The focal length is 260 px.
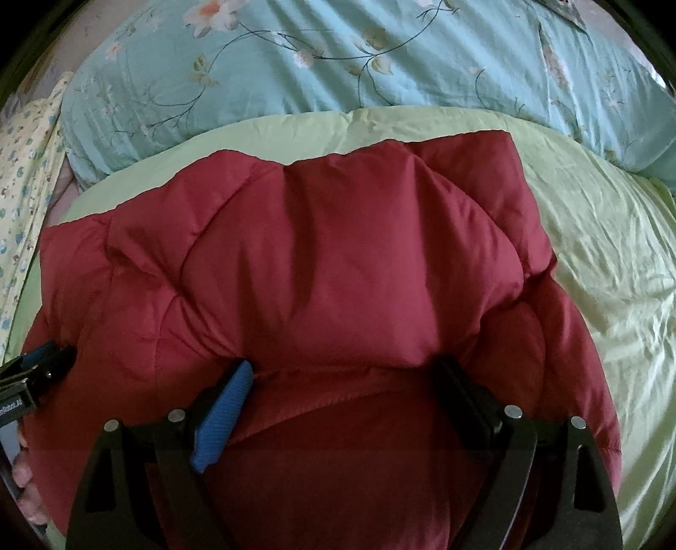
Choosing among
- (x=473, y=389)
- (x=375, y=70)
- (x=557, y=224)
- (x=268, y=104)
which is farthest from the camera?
(x=268, y=104)

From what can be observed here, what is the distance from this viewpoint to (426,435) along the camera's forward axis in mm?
82

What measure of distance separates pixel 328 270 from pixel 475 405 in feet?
0.231

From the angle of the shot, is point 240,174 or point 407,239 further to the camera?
point 240,174

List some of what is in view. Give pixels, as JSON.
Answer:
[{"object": "green quilt", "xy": [612, 262]}]

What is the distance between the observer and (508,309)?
10.2 centimetres

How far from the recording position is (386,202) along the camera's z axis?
9.4cm

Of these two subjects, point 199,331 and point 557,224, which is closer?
point 199,331

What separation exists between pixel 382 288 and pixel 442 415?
0.056 metres

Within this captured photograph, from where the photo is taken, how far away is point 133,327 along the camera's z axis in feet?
0.316

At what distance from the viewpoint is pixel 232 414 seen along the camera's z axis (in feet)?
0.277

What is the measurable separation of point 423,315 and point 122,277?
0.151 meters

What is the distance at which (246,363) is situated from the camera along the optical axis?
104 millimetres

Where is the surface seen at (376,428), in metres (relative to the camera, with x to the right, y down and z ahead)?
(0.013, 0.052, 0.087)

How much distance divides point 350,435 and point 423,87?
0.423 meters

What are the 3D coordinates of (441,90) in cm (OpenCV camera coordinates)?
(14.8, -29.5, 28.6)

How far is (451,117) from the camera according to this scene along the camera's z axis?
0.286 metres

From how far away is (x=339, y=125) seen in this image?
32.4cm
